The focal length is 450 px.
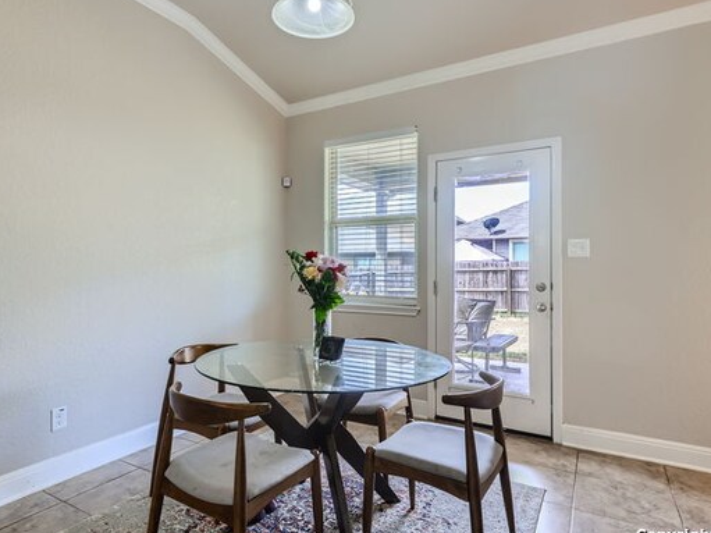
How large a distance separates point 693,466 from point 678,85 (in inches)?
87.4

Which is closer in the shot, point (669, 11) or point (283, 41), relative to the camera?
point (669, 11)

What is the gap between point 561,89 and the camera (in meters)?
3.10

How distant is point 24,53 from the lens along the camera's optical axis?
7.27 feet

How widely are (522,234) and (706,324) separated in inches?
44.0

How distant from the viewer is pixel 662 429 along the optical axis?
2850mm

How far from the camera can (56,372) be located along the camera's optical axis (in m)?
2.37

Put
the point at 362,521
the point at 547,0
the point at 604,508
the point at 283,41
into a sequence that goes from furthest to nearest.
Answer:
the point at 283,41, the point at 547,0, the point at 604,508, the point at 362,521

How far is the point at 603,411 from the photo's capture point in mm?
2992

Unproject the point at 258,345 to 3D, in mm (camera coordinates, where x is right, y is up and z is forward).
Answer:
(-571, -462, 2597)

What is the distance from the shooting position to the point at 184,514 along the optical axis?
80.9 inches

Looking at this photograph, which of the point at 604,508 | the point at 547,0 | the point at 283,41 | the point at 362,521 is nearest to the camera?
the point at 362,521

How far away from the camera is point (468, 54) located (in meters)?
3.28

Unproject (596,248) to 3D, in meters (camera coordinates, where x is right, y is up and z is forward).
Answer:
(1.52, 0.12, 3.01)

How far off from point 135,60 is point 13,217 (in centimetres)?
127

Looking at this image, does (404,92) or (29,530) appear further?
(404,92)

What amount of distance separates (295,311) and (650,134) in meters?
2.92

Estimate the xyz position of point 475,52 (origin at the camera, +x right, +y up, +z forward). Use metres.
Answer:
(0.83, 1.50, 3.24)

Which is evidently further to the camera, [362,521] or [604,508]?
[604,508]

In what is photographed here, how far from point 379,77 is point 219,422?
3.02 metres

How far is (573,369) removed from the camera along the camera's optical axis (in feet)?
10.1

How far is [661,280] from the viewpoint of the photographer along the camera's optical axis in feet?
9.34

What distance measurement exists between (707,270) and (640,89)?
3.75 feet
